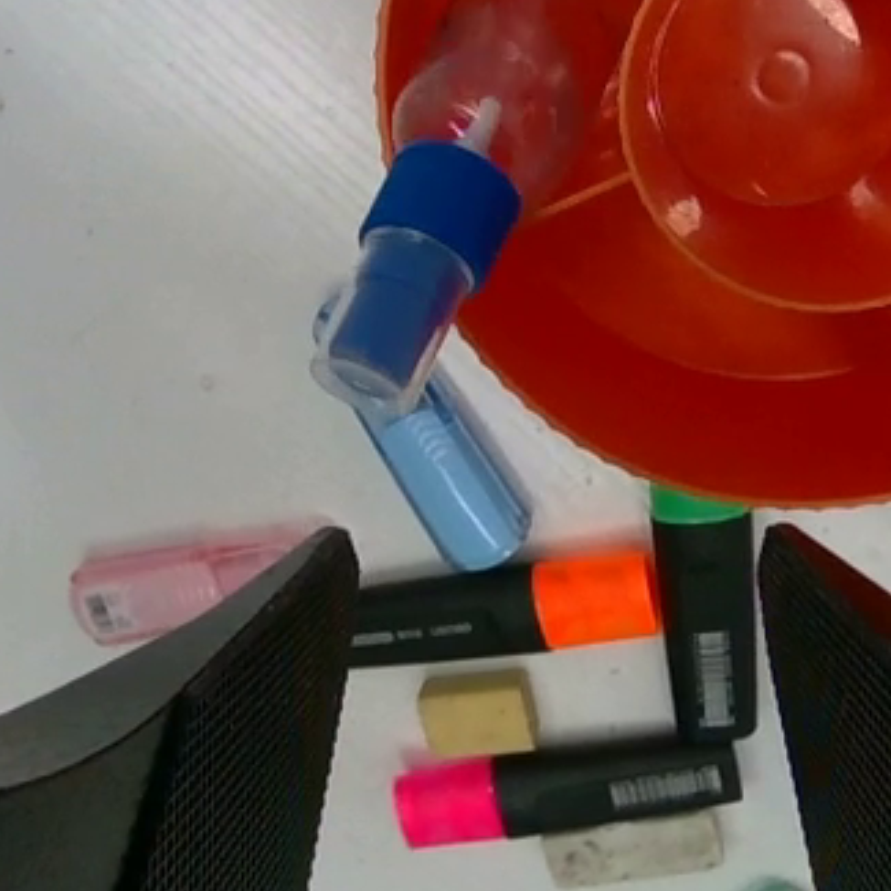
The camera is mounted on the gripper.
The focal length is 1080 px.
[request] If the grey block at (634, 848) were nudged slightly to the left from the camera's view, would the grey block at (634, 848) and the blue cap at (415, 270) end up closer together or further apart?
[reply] Closer together.
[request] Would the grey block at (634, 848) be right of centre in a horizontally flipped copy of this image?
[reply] No.
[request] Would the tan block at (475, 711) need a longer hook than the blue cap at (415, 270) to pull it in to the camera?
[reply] Yes.
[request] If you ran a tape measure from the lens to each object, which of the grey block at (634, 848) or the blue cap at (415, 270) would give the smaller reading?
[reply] The blue cap.
